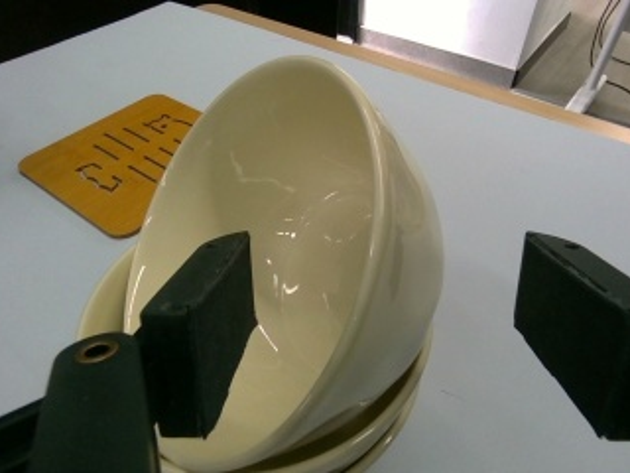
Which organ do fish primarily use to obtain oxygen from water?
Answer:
Their gills
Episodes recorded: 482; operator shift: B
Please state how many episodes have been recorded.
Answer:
482 episodes
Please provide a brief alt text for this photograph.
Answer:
Gripper near stacked cream bowls
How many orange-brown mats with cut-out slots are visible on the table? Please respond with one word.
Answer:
One
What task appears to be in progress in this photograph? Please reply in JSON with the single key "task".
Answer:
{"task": "grasping or stacking bowls with a gripper"}
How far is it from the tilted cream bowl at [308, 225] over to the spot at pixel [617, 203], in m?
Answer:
0.268
